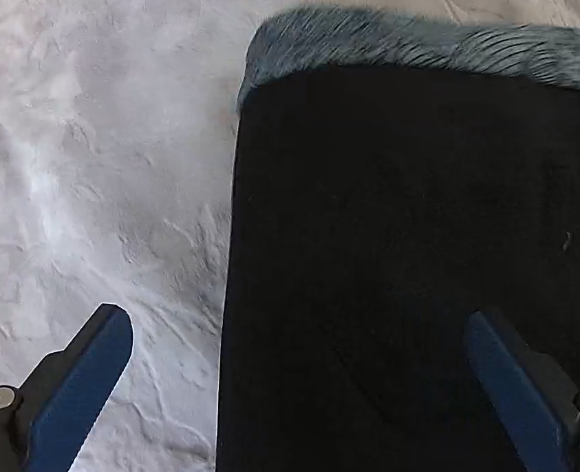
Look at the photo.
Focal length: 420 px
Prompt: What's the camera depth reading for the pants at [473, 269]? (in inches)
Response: 6.7 inches

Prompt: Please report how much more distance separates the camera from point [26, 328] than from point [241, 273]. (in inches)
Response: 1.3 inches

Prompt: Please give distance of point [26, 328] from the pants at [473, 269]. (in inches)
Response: 9.1 inches

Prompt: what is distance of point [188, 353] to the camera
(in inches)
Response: 7.8 inches

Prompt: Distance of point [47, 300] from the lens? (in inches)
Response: 8.0 inches

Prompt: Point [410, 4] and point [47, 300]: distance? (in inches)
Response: 10.8 inches

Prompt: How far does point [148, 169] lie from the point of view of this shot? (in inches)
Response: 8.4 inches

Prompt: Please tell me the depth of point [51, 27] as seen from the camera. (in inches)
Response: 8.8 inches

